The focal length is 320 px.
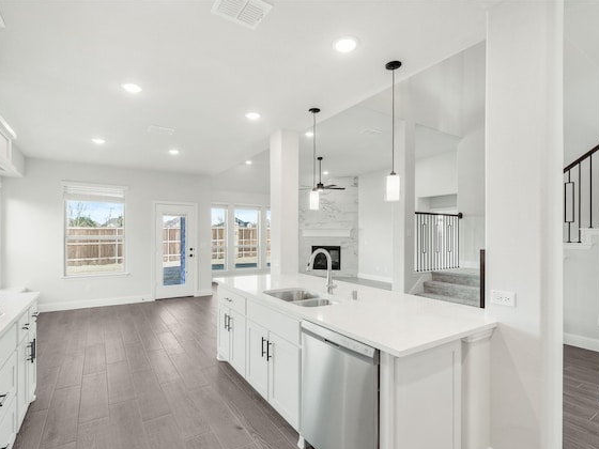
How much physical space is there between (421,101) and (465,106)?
756mm

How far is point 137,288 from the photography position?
6496mm

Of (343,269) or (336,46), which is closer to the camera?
(336,46)

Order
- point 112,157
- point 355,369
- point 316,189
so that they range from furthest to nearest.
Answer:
1. point 112,157
2. point 316,189
3. point 355,369

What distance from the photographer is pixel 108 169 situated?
246 inches

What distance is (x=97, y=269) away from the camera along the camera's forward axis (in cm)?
615

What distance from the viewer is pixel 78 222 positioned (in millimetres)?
5993

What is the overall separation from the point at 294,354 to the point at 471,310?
4.01 feet

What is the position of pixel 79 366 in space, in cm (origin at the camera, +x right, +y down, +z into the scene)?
(-238, 153, 337)

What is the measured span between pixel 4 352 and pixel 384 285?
7374mm

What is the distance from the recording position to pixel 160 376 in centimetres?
313

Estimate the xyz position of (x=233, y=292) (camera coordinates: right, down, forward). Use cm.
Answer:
(-65, 67, 312)

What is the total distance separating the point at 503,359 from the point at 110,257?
6.66 metres

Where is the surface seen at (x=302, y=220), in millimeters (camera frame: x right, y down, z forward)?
(65, -116, 9870)

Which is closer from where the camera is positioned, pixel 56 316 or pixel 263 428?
pixel 263 428

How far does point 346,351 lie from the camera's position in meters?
1.77

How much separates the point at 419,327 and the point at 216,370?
2333 mm

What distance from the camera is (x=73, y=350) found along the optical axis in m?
3.82

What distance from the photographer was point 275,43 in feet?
7.46

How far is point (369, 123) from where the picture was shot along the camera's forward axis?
16.1 feet

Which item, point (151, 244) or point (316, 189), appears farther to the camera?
point (151, 244)

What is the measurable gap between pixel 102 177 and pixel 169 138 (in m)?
2.62

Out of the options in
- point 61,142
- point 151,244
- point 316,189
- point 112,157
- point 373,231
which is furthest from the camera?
point 373,231
